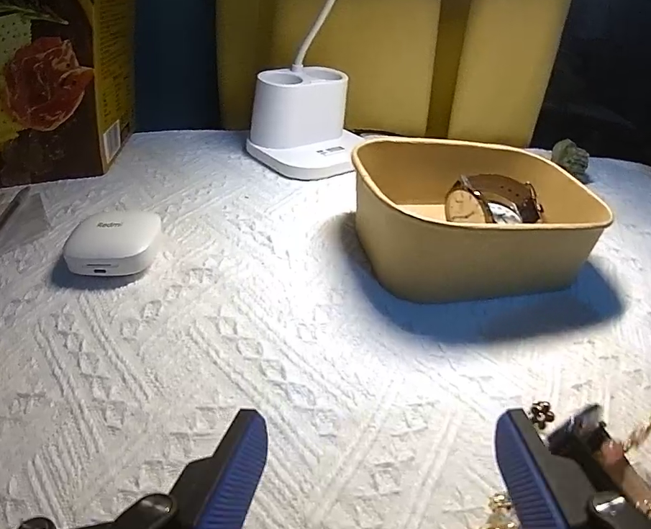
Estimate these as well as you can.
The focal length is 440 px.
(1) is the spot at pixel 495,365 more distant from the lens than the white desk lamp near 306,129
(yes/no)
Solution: no
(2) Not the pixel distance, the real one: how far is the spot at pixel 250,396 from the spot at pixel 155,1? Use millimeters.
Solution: 410 mm
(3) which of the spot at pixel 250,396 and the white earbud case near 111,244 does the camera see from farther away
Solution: the white earbud case near 111,244
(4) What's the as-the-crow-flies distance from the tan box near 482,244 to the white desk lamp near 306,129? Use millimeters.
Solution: 220 mm
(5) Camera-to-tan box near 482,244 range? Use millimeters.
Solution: 214 mm
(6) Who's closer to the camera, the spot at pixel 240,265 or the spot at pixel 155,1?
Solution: the spot at pixel 240,265
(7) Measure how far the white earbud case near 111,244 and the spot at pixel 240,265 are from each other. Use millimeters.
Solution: 78 mm
